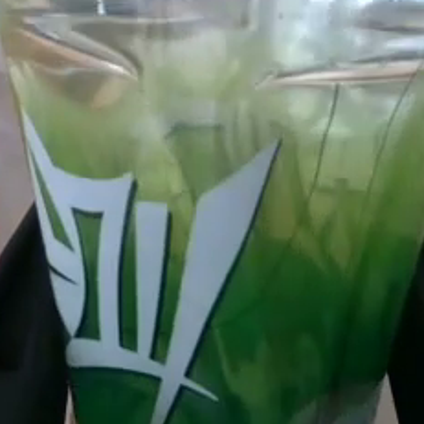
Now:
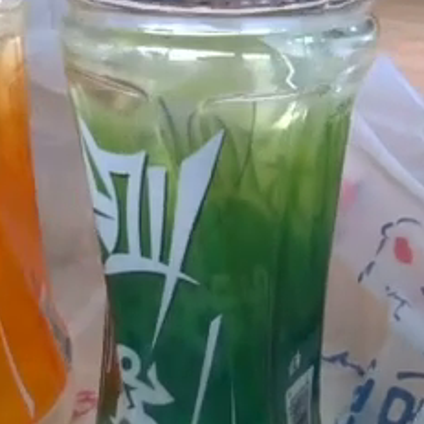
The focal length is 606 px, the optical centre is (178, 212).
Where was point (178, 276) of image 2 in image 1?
[182, 383]
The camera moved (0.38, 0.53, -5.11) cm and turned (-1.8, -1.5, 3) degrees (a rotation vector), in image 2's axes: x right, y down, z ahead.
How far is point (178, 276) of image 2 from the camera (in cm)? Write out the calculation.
In image 1: (182, 383)
Lens distortion: small
Without the rotation = (182, 383) rotated by (1.8, 1.5, -3) degrees = (206, 362)
Shift in y = 362 - 276 = 86 px
Pixels from centre = 362 - 212 = 150 px
Depth = (focal length * move down - pixels from centre * move ahead) / shift = (606 * 0.53 - 150 * (-5.11)) / 86 = (321.18 - (-766.5)) / 86 = 1087.68 / 86 = 12.6 cm
